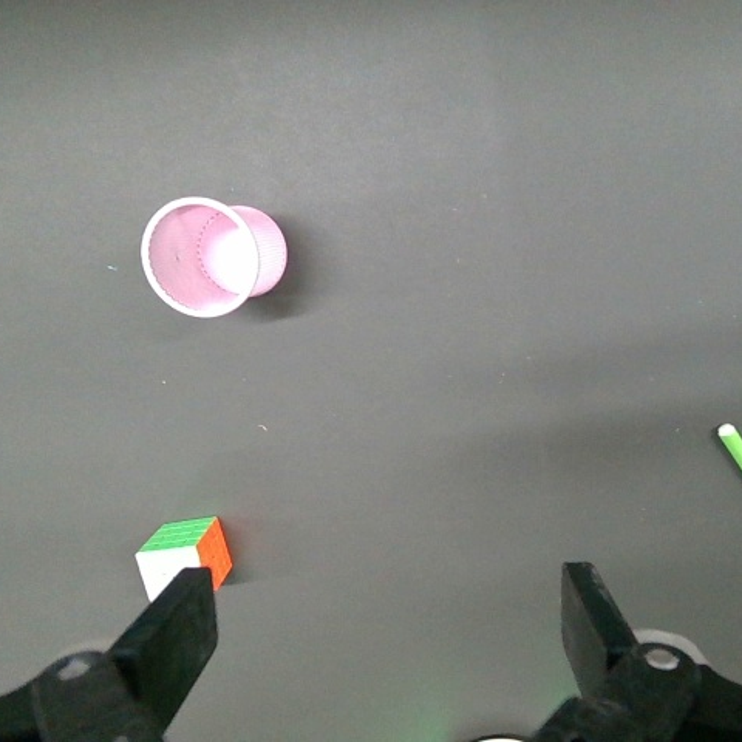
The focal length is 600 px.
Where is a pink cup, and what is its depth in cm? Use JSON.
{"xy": [212, 255], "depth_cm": 54.4}
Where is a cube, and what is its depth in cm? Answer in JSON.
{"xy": [181, 544], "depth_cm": 55.9}
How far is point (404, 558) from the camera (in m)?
0.615
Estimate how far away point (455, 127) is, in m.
0.511
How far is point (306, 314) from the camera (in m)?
0.556
